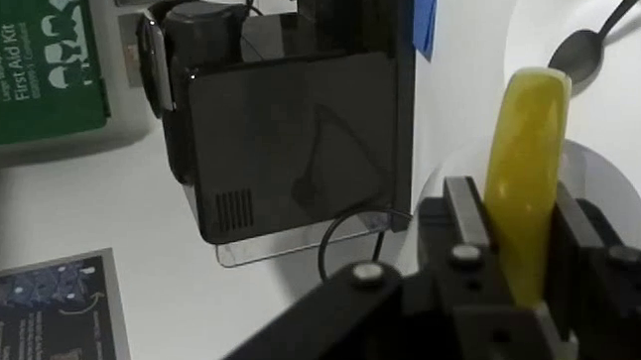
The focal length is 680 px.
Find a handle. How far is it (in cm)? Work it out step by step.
Pixel: (527, 168)
Edge pixels: (485, 181), (556, 190)
Apparent size = sqrt((556 - 485)^2 + (190 - 181)^2) = 72 px
Physical size ≈ 1.6 cm
Distance from the camera = focal length * physical size / apparent size = 680 * 1.6 / 72 = 15.1 cm
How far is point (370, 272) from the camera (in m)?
0.12
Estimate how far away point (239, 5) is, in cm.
65.3
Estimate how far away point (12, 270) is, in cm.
95.3
